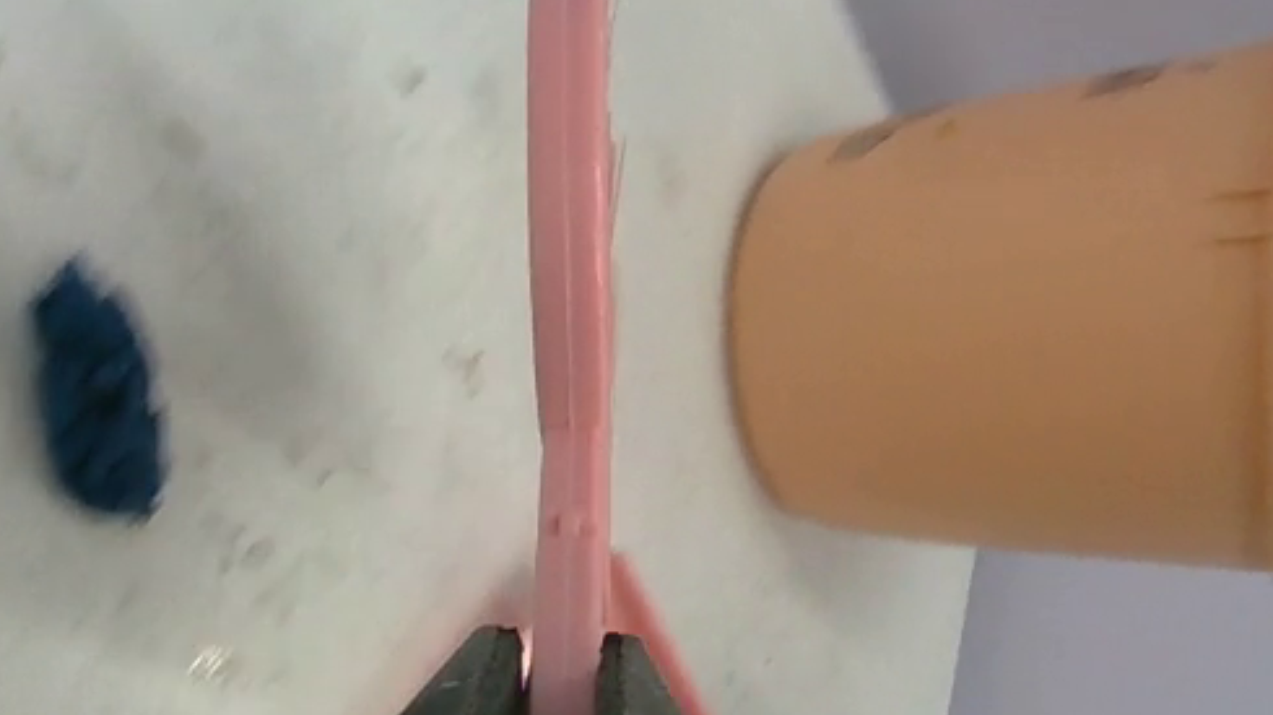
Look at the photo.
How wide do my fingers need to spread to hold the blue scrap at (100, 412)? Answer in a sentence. Edge to edge, the blue scrap at (100, 412) spans 2.6 cm.
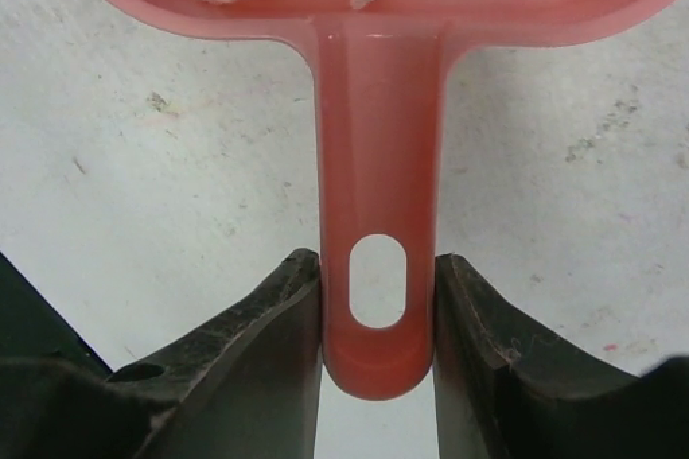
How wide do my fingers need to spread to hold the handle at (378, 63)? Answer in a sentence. Edge to edge, the handle at (378, 63) spans 2.4 cm.
